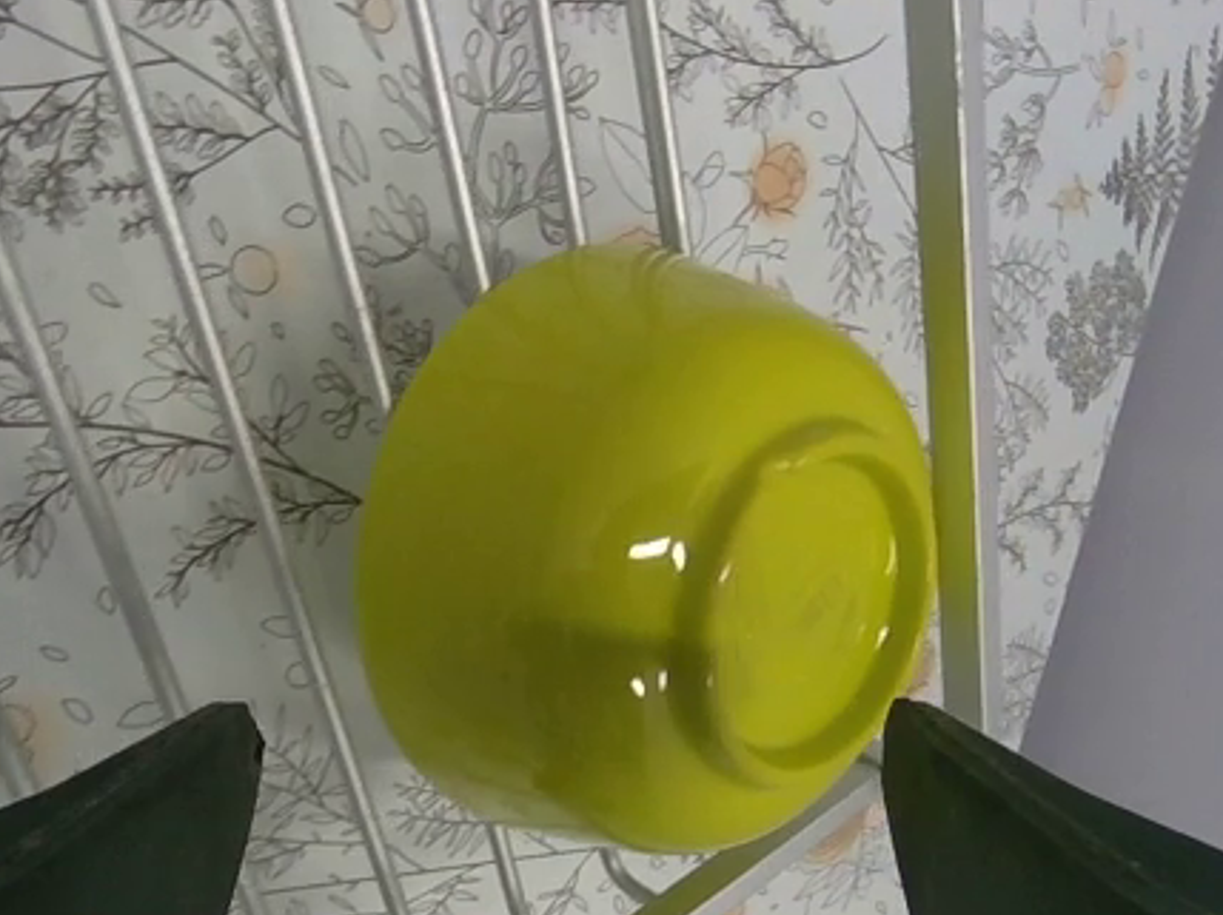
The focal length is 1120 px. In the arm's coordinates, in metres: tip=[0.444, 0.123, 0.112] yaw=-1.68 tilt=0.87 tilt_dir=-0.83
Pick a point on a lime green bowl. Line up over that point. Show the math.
Lime green bowl: pixel (642, 585)
Where the gripper would land: (481, 684)
Error right in the image ≈ 0.015 m
Error up in the image ≈ 0.016 m
Image right, in the arm's axes = (cos(yaw), sin(yaw)) = (cos(-1.68), sin(-1.68)) = (-0.109, -0.994)
Image up, in the arm's axes = (-sin(yaw), cos(yaw)) = (0.994, -0.109)
Move = error right * image right + error up * image up = 0.015 * (-0.109, -0.994) + 0.016 * (0.994, -0.109) = (0.014, -0.017) m
New position = tip + move = (0.444, 0.123) + (0.014, -0.017) = (0.458, 0.106) m
Distance to move = sqrt(0.014^2 + (-0.017)^2) = 0.022 m
Lined up before the move (within 0.02 m)? 0.022 >= 0.02, so no
